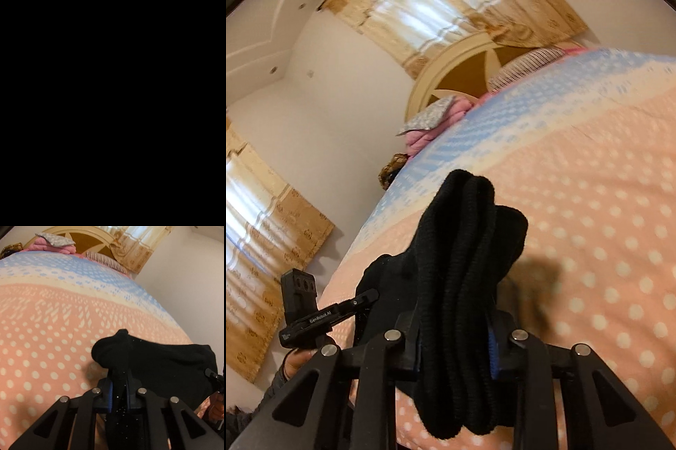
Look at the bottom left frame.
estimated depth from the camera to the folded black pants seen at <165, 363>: 18 centimetres
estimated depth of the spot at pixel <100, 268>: 75 centimetres
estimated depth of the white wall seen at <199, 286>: 102 centimetres
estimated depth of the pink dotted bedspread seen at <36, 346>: 12 centimetres
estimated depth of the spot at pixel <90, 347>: 17 centimetres
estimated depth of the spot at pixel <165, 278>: 155 centimetres
